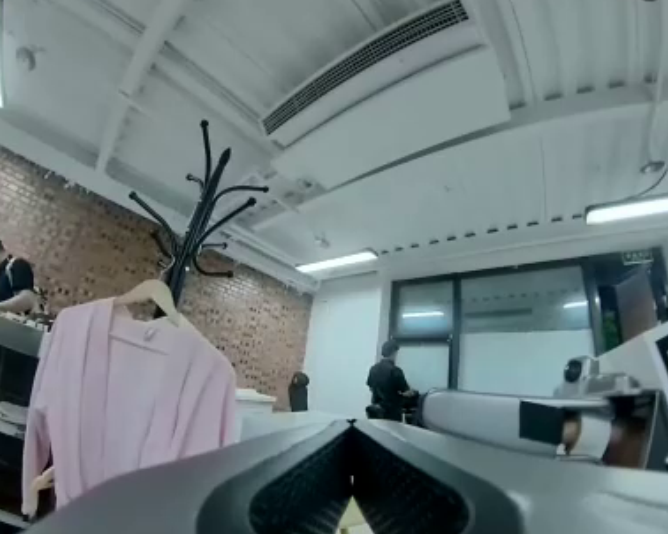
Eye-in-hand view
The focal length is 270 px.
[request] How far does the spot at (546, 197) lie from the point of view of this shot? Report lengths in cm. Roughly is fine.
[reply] 213 cm.
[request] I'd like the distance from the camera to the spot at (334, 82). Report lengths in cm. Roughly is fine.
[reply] 134 cm.
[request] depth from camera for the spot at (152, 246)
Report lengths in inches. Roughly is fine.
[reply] 107 in.
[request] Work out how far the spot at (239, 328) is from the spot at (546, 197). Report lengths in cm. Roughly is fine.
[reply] 382 cm.
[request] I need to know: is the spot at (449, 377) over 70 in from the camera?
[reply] Yes.
